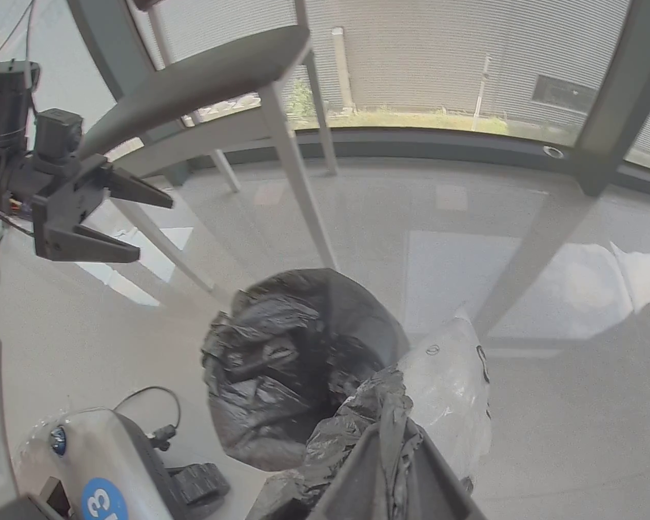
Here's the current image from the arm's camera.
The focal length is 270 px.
(1) What is the direct line distance between point <603, 158> and point <469, 157>? Give it in millimetres. Roughly is fine.
Solution: approx. 419 millimeters
(2) What is the direct line distance between point <515, 463> and point <346, 80>? Give it in millimetres. Roughly is fine.
Solution: approx. 1042 millimeters
(3) What is the direct line distance between point <555, 436> and point <350, 244>? Give it in millimetres. Roughly is fine.
Solution: approx. 620 millimeters
